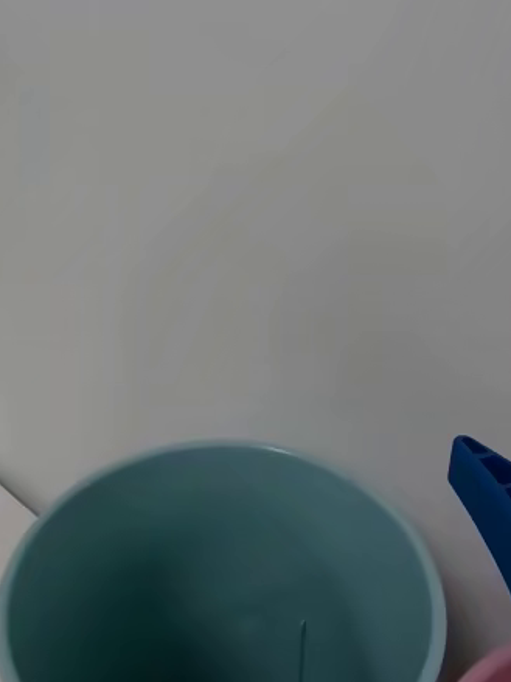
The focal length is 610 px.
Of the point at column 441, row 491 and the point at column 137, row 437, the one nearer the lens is the point at column 441, row 491.
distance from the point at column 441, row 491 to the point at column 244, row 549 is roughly four inches
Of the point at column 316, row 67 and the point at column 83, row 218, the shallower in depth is the point at column 316, row 67.
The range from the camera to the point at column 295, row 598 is thirteen inches.
